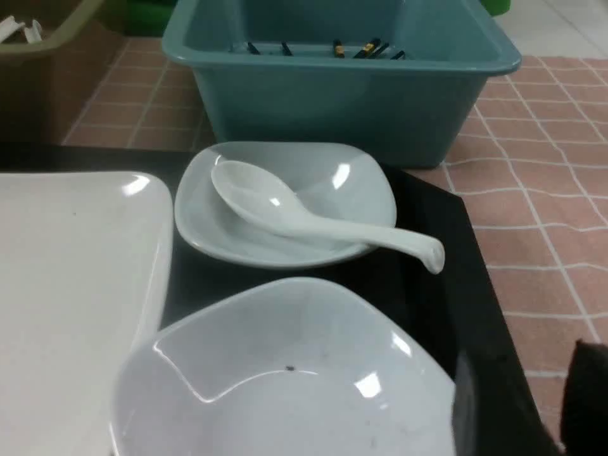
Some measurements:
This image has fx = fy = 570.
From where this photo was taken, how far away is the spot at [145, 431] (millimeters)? About 229 mm.
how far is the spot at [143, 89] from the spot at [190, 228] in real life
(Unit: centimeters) About 24.1 cm.
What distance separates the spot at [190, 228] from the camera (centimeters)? About 32.3 cm.
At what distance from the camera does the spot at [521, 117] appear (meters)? About 0.517 m.
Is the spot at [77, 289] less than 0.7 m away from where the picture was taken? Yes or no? Yes.
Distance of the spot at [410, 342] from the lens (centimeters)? About 25.5 cm.
